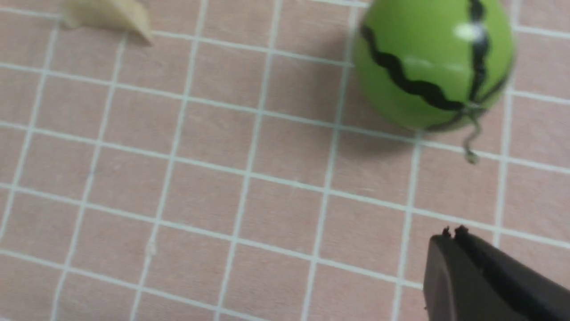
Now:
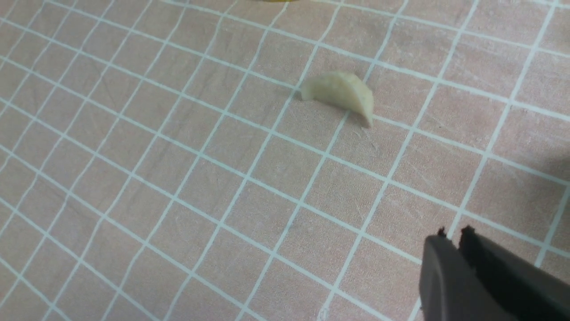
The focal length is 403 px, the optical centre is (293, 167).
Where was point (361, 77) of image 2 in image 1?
out of view
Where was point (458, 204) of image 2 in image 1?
[255, 106]
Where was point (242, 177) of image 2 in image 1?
[25, 130]
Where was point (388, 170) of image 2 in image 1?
[183, 87]
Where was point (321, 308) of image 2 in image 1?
[148, 242]
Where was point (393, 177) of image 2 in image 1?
[191, 93]
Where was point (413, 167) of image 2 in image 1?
[207, 79]
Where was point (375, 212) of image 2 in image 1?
[180, 133]
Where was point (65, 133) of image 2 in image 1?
out of view
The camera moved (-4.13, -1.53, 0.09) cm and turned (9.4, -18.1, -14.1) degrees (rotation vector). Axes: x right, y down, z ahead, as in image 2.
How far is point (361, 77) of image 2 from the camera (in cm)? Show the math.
Match in image 1: out of view, so can't triangulate
Depth by eye: about 30.5 cm
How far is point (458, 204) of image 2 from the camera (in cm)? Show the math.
Match in image 1: (255, 106)
Lens distortion: small
Without the rotation = (255, 106) rotated by (-9.4, 18.1, 14.1) degrees = (391, 180)
Disparity in x = 391 - 458 = -67 px
Pixels from centre = 391 - 293 = 98 px
Depth = (focal length * move right - pixels from centre * move ahead) / disparity = (403 * (-4.13) - 98 * 0.09) / (-67) = (-1664.39 - 8.82) / (-67) = -1673.21 / (-67) = 25.0 cm
